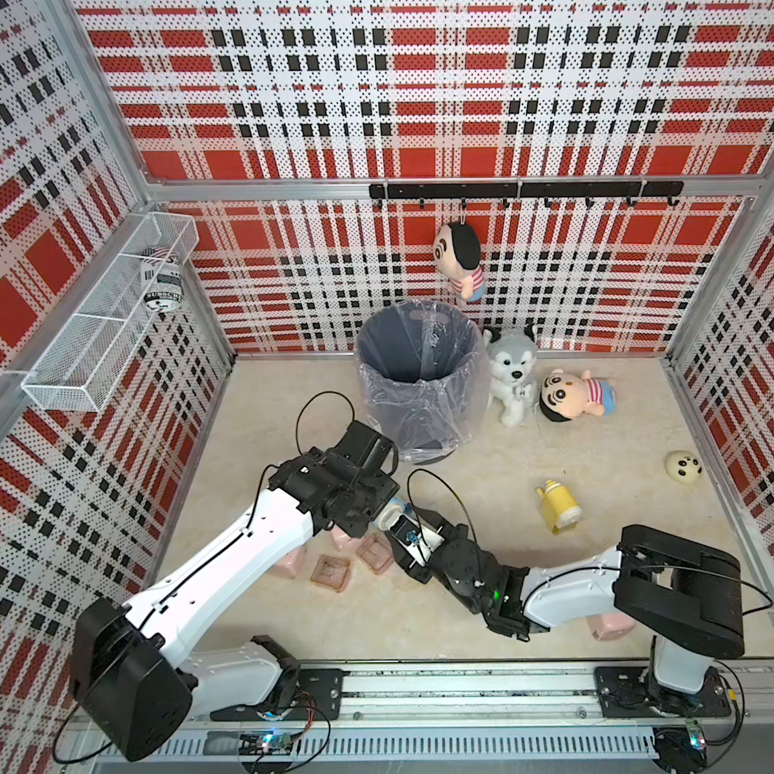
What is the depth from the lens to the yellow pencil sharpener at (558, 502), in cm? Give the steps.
Physical span ≈ 8.9 cm
Edge pixels: (551, 478), (566, 525)
Span in the image = √((566 − 551)² + (525 − 478)²) = 49 px
Focal length ≈ 470 px
Depth = focal length × physical span ÷ span in the image = 470 × 8.9 ÷ 49 = 85.4 cm
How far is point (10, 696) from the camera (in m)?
0.629
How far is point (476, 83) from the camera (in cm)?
79.0
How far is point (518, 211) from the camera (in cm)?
97.9
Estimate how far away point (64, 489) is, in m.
0.726
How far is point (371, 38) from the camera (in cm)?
74.1
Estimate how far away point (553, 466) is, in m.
1.027
